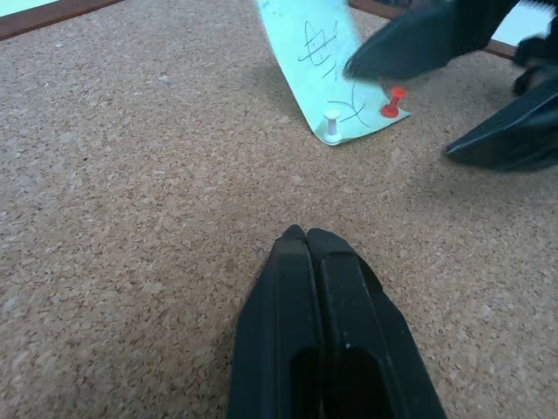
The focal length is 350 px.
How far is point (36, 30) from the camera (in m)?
0.173
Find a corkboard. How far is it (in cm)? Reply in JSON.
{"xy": [161, 154], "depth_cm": 12.6}
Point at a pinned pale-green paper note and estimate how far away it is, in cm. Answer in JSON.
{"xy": [312, 37], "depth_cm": 14.7}
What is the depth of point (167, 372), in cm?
8.1
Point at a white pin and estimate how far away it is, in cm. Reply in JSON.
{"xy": [332, 135], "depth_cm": 14.2}
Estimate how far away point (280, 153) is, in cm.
13.4
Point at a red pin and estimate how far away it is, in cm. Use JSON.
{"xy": [390, 111], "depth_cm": 15.8}
